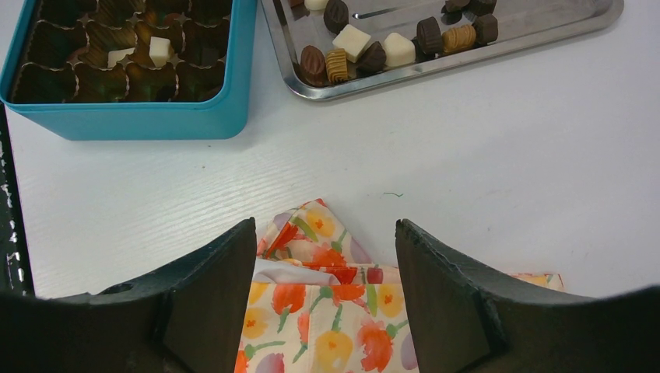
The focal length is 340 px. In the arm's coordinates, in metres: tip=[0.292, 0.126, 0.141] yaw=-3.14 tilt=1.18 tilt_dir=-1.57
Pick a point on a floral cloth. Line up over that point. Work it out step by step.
Floral cloth: at (319, 329)
Going straight down, the gripper lands at: (325, 254)
Gap right in the image: about -0.005 m
Gap up in the image: about -0.055 m
Image right, in the arm's axes = (cos(yaw), sin(yaw)) = (cos(-3.14), sin(-3.14)) = (-1.000, -0.002)
Image up, in the arm's axes = (-sin(yaw), cos(yaw)) = (0.002, -1.000)
Move = gap right * image right + gap up * image up = -0.005 * (-1.000, -0.002) + (-0.055) * (0.002, -1.000) = (0.005, 0.055) m
New position = tip + move = (0.292, 0.126) + (0.005, 0.055) = (0.297, 0.181) m
Length of the move = sqrt(0.005^2 + 0.055^2) = 0.055 m
Already lined up (within 0.02 m)? 0.055 >= 0.02, so no
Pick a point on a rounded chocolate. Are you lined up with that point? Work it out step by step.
Rounded chocolate: at (335, 15)
Going straight down, the gripper lands at: (325, 254)
Gap right in the image: about 0.009 m
Gap up in the image: about 0.233 m
Image right, in the arm's axes = (cos(yaw), sin(yaw)) = (cos(-3.14), sin(-3.14)) = (-1.000, -0.002)
Image up, in the arm's axes = (-sin(yaw), cos(yaw)) = (0.002, -1.000)
Move = gap right * image right + gap up * image up = 0.009 * (-1.000, -0.002) + 0.233 * (0.002, -1.000) = (-0.009, -0.233) m
New position = tip + move = (0.292, 0.126) + (-0.009, -0.233) = (0.283, -0.107) m
Length of the move = sqrt((-0.009)^2 + (-0.233)^2) = 0.233 m
Lined up (within 0.02 m)? 0.233 >= 0.02, so no
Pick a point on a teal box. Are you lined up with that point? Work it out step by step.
Teal box: at (214, 118)
Going straight down, the gripper lands at: (325, 254)
Gap right in the image: about -0.091 m
Gap up in the image: about 0.107 m
Image right, in the arm's axes = (cos(yaw), sin(yaw)) = (cos(-3.14), sin(-3.14)) = (-1.000, -0.002)
Image up, in the arm's axes = (-sin(yaw), cos(yaw)) = (0.002, -1.000)
Move = gap right * image right + gap up * image up = -0.091 * (-1.000, -0.002) + 0.107 * (0.002, -1.000) = (0.091, -0.107) m
New position = tip + move = (0.292, 0.126) + (0.091, -0.107) = (0.383, 0.019) m
Length of the move = sqrt(0.091^2 + (-0.107)^2) = 0.140 m
Lined up (within 0.02 m)? 0.140 >= 0.02, so no
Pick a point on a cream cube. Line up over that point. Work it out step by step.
Cream cube: at (351, 40)
Going straight down, the gripper lands at: (325, 254)
Gap right in the image: about 0.023 m
Gap up in the image: about 0.198 m
Image right, in the arm's axes = (cos(yaw), sin(yaw)) = (cos(-3.14), sin(-3.14)) = (-1.000, -0.002)
Image up, in the arm's axes = (-sin(yaw), cos(yaw)) = (0.002, -1.000)
Move = gap right * image right + gap up * image up = 0.023 * (-1.000, -0.002) + 0.198 * (0.002, -1.000) = (-0.023, -0.198) m
New position = tip + move = (0.292, 0.126) + (-0.023, -0.198) = (0.269, -0.072) m
Length of the move = sqrt((-0.023)^2 + (-0.198)^2) = 0.199 m
Already lined up (within 0.02 m)? 0.199 >= 0.02, so no
